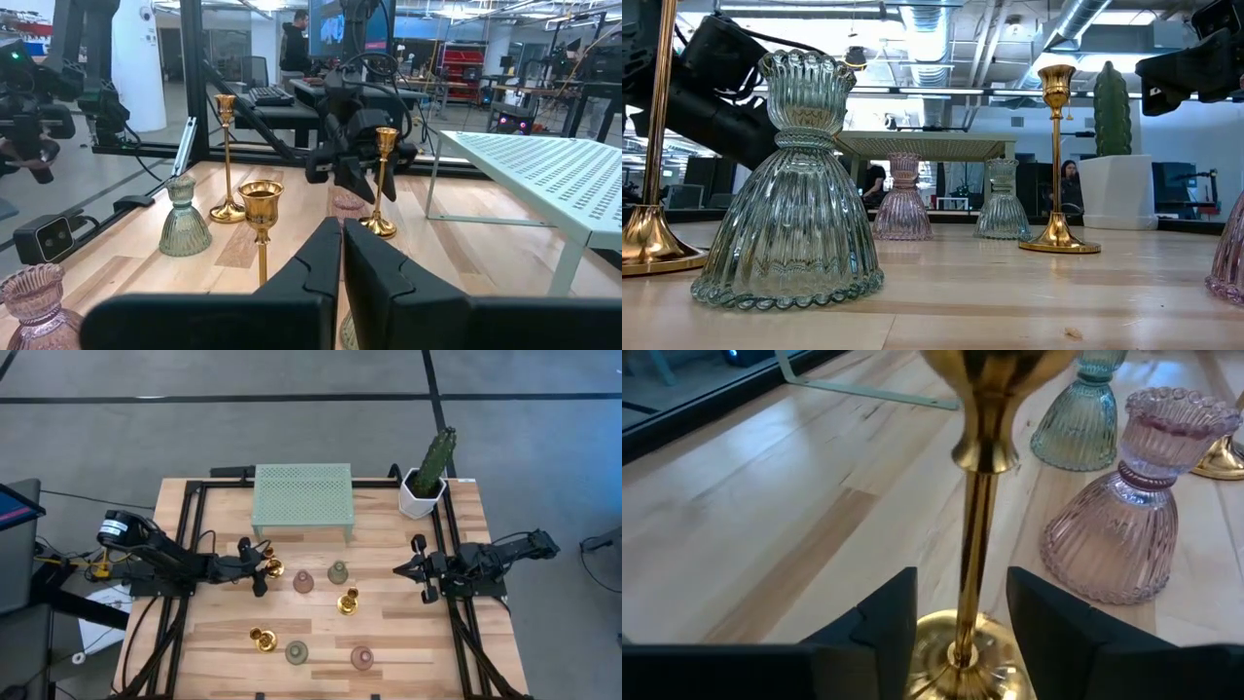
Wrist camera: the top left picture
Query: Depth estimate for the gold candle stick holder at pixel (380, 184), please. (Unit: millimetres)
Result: 475
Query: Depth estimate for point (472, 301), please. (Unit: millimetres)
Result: 35
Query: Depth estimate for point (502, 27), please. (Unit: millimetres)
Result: 3774
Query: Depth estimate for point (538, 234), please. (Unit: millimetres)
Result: 503
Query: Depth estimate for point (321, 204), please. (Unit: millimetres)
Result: 573
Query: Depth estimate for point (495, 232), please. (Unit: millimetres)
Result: 503
